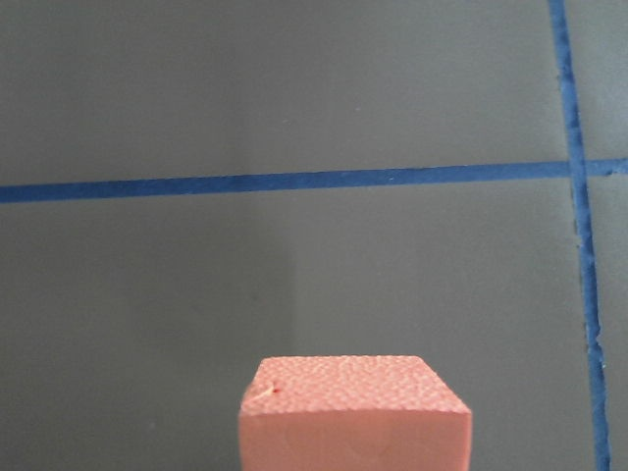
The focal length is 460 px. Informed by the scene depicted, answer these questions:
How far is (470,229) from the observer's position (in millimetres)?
270

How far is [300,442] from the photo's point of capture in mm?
119

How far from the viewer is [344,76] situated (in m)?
0.270

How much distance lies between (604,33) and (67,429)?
1.297 ft

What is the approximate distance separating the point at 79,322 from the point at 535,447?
0.899 feet

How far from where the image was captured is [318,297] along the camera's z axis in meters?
0.265

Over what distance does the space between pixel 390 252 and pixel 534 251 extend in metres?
0.086

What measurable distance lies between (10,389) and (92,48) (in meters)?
0.201

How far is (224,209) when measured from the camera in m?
0.264

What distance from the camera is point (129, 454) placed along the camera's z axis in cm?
25.8

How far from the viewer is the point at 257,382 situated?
0.446 feet

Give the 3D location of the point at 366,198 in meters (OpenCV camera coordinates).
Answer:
(0.031, -0.023, 0.268)

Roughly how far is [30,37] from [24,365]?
18.9 centimetres

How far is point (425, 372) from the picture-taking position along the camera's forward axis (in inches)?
5.53

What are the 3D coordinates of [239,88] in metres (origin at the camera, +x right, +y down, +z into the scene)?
(-0.044, -0.087, 0.268)

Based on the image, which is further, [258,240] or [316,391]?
[258,240]

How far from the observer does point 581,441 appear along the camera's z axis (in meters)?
0.268

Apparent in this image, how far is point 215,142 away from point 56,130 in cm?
9.1

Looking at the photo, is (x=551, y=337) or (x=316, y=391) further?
(x=551, y=337)

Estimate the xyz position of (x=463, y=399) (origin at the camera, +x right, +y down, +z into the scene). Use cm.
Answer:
(8.7, 9.5, 26.5)
